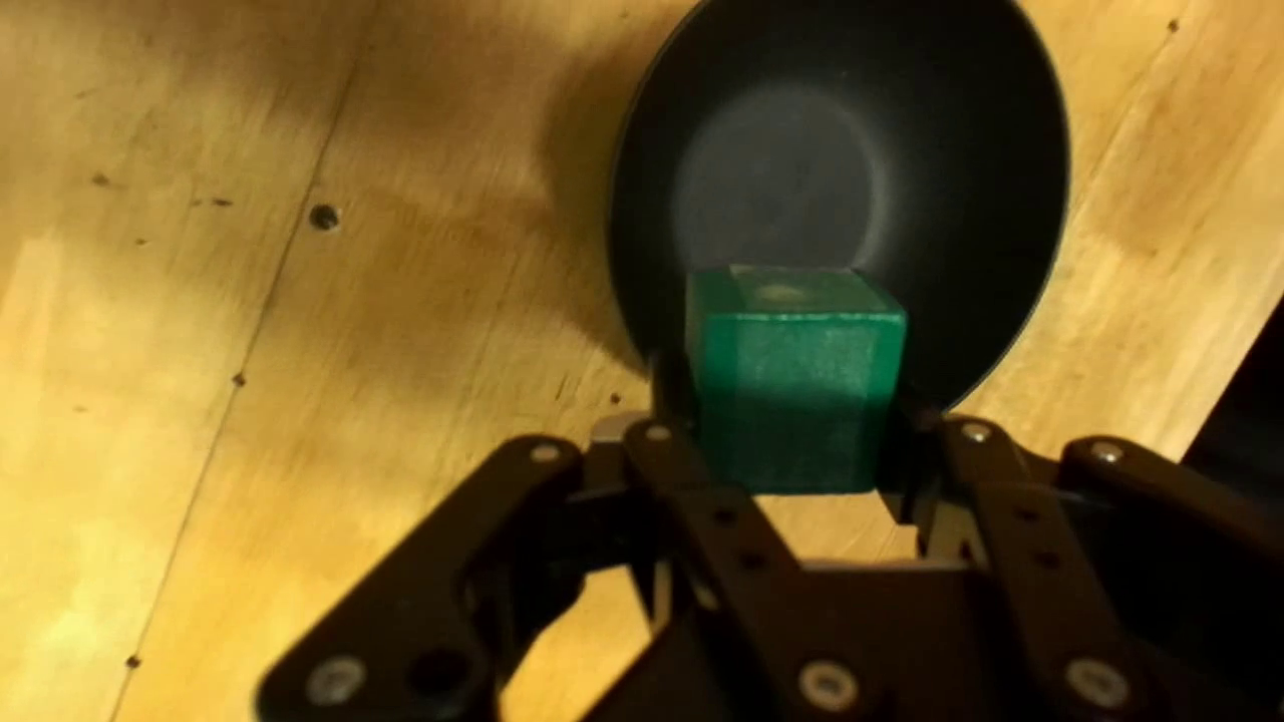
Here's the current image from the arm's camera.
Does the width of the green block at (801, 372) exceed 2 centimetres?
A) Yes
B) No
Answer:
A
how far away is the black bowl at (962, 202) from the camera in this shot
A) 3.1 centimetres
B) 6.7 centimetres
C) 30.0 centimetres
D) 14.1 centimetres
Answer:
C
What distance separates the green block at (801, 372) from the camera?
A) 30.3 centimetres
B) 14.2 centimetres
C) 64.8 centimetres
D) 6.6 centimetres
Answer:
B
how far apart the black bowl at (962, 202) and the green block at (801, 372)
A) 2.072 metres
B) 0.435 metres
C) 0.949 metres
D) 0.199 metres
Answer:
D
